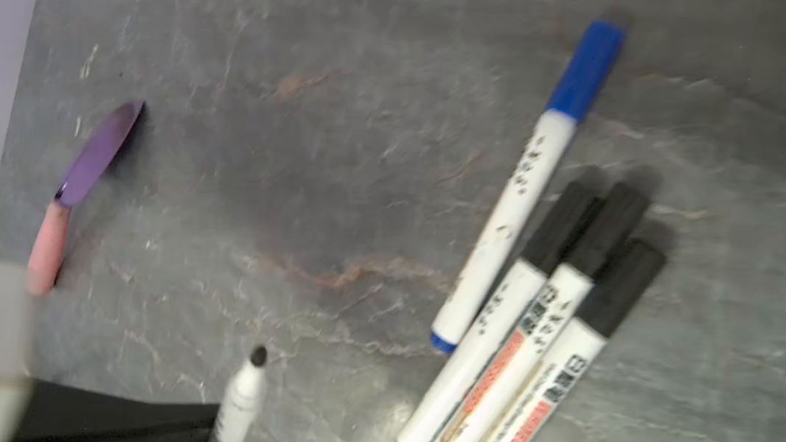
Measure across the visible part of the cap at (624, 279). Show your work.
Real size: about 3.3 cm
Edges: (590, 326), (649, 246)
Size in the image = sqrt((649 - 590)^2 + (326 - 246)^2) = 99 px
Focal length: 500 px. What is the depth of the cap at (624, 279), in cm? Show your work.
Distance = focal length * real size / size in the image = 500 * 3.3 / 99 = 16.7 cm
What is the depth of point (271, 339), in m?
0.295
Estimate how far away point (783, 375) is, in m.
0.158
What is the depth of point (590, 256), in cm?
18.2
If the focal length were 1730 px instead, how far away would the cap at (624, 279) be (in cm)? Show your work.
Distance = focal length * real size / size in the image = 1730 * 3.3 / 99 = 57.7 cm
